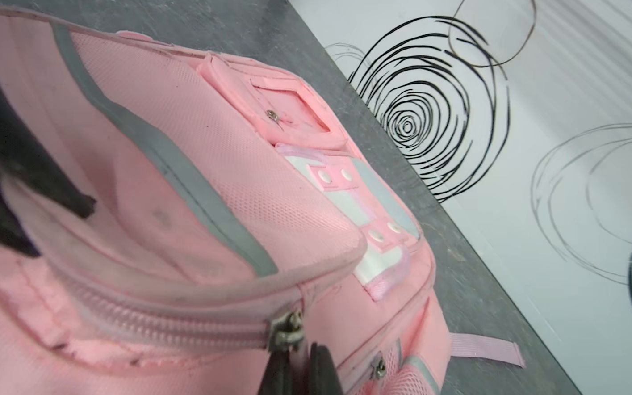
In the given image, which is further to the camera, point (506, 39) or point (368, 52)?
point (368, 52)

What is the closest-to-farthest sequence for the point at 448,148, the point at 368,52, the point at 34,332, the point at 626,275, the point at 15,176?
the point at 15,176, the point at 34,332, the point at 626,275, the point at 448,148, the point at 368,52

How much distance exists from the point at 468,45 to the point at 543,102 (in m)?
0.140

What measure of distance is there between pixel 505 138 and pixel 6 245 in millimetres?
571

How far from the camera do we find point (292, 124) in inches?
12.63

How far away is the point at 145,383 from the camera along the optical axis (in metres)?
0.091

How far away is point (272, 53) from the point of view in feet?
1.668

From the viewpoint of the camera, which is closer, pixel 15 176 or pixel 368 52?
pixel 15 176

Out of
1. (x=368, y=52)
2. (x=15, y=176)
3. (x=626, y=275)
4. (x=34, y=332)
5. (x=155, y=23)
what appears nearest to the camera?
(x=15, y=176)

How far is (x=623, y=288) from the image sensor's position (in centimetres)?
43.1

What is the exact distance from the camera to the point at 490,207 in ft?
1.704

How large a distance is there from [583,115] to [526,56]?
0.351 feet

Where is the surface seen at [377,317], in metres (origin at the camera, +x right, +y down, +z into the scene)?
(0.039, 0.072, 0.198)

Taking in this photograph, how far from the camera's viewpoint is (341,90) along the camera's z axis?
1.849 feet

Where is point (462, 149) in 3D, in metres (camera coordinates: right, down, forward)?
(0.250, -0.078, 0.534)

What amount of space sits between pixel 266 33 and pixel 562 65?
1.495ft

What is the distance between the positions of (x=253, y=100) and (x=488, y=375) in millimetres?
395

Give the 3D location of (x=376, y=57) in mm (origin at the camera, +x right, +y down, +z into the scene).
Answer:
(120, -265, 606)

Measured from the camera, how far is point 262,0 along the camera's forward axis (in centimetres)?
60.0

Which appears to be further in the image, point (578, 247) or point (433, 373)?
point (578, 247)

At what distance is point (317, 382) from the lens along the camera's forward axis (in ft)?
0.250

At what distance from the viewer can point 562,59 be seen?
0.429m

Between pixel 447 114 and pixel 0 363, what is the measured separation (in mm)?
588
